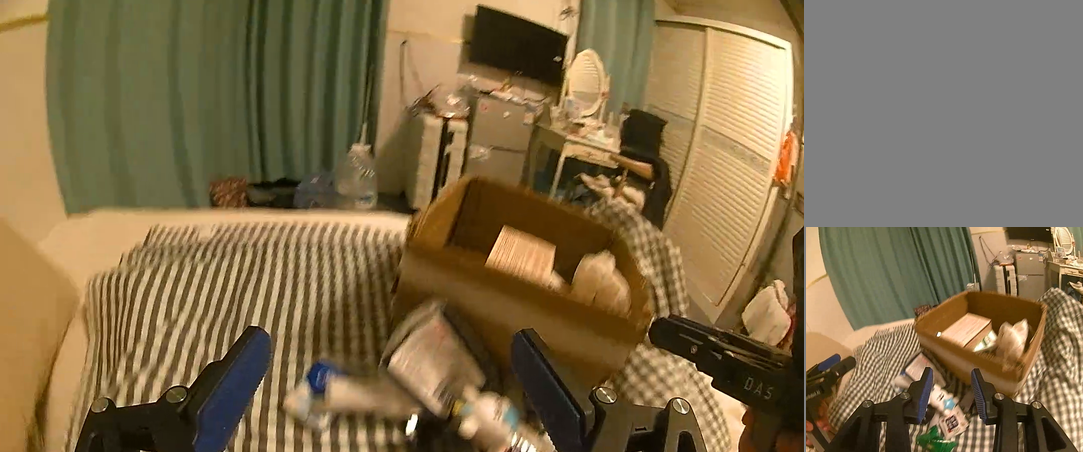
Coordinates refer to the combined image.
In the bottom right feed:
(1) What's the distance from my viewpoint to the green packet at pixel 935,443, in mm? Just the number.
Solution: 204
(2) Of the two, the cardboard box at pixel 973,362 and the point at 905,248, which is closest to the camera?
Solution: cardboard box at pixel 973,362
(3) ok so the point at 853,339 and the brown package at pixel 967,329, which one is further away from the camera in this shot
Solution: point at 853,339
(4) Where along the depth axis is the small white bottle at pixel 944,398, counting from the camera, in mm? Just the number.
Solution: 256
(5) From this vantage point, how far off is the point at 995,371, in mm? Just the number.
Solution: 184
